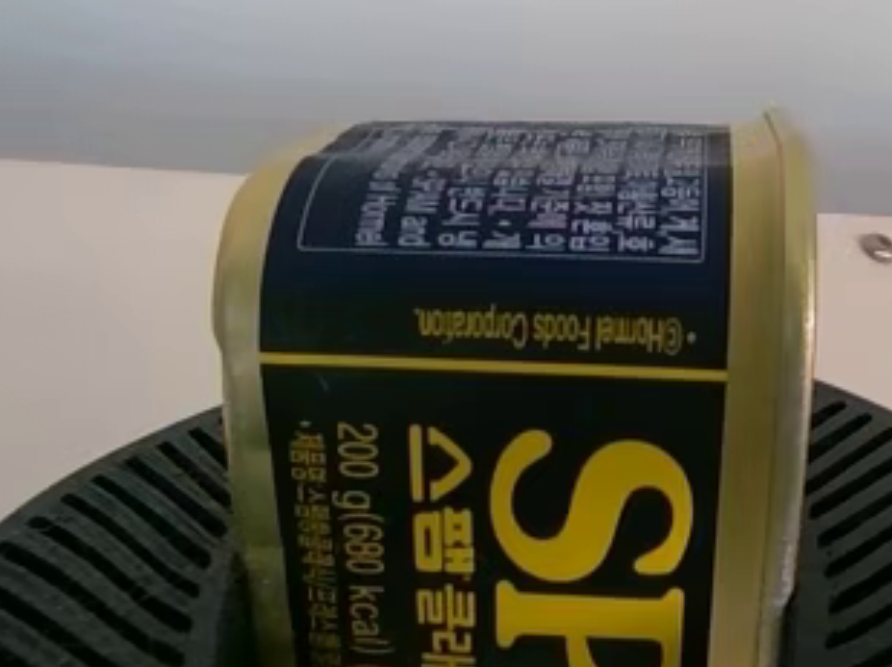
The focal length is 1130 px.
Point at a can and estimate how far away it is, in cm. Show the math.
Location: (515, 342)
Opposite edges: (249, 570), (792, 570)
Size in pixels = 792 - 249 = 543 px
Real size ≈ 4.6 cm
Depth = focal length · real size / size in pixels = 1130 · 4.6 / 543 = 9.6 cm
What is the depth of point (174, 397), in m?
0.257
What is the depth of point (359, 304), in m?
0.088
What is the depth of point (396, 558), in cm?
9.6
